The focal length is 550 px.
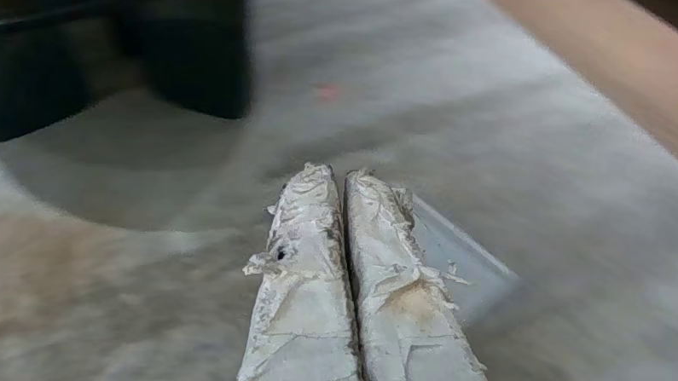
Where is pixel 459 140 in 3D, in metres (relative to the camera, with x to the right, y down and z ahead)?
(0.229, -0.096, 1.092)

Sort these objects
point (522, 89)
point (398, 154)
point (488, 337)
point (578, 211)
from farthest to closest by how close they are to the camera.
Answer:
point (522, 89) → point (398, 154) → point (578, 211) → point (488, 337)

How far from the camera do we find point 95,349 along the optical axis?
0.785 metres

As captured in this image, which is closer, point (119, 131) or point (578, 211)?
point (578, 211)

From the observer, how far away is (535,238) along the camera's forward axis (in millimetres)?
927

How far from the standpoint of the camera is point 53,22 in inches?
23.96

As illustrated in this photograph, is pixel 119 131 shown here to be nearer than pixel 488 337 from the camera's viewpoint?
No

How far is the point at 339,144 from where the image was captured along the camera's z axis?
108.6 centimetres

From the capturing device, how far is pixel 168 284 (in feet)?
2.831

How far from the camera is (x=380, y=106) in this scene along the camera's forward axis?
1164mm

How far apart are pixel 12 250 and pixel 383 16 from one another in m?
1.002

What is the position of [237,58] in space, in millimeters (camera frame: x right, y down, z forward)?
(-191, -244, 1015)

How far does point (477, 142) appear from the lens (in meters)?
1.088

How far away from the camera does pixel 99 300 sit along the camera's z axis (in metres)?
0.842

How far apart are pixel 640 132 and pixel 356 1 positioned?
29.43 inches

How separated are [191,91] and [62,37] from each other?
26.4cm

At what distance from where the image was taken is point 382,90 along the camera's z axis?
1.201 metres

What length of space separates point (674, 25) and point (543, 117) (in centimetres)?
50.5

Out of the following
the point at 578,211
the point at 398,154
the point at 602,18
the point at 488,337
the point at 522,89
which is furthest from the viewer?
the point at 602,18

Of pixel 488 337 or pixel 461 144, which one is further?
pixel 461 144

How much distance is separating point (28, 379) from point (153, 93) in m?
0.671

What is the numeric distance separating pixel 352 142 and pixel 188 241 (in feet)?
1.236

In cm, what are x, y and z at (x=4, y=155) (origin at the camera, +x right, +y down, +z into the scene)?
(-69.2, -7.3, 107.5)
